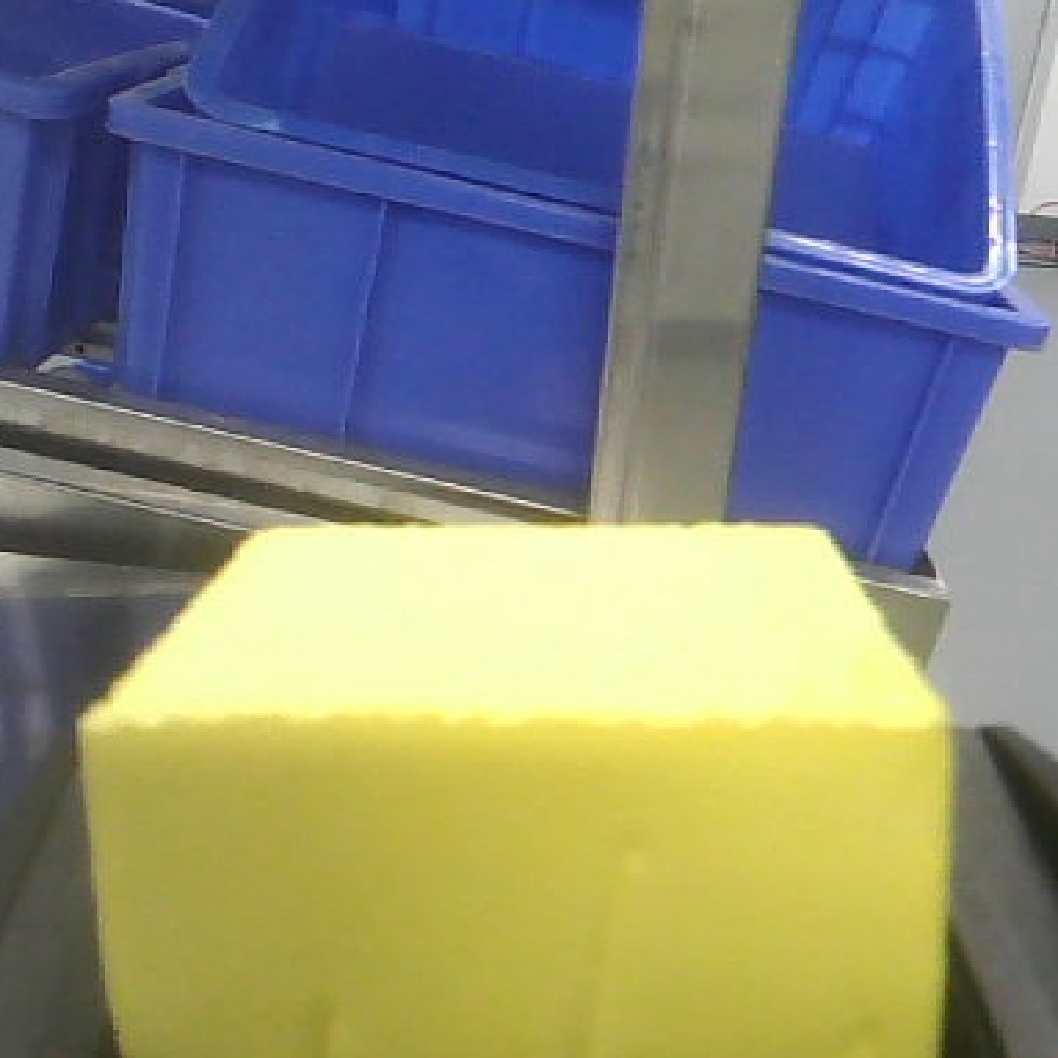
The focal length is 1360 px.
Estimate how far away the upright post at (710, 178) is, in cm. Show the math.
Physical span ≈ 6.2 cm
Endpoints: (629, 169), (772, 185)
Span in pixels = √((772 - 629)² + (185 - 169)²) = 144 px
Depth = focal length × physical span / span in pixels = 1360 × 6.2 / 144 = 58.6 cm
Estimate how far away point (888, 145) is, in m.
0.940
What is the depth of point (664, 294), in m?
0.616
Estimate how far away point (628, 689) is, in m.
0.076
